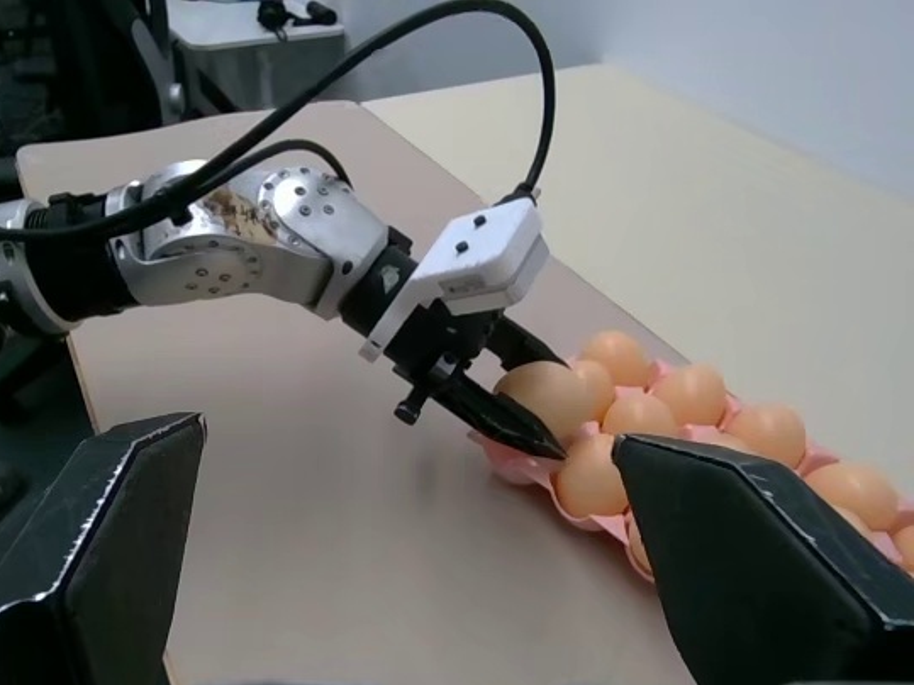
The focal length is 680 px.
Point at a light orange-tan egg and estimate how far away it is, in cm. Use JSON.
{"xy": [614, 350], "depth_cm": 40.7}
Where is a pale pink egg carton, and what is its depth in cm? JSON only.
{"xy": [524, 470], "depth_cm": 36.1}
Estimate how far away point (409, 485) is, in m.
0.377
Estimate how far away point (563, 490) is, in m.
0.343
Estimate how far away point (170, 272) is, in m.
0.313
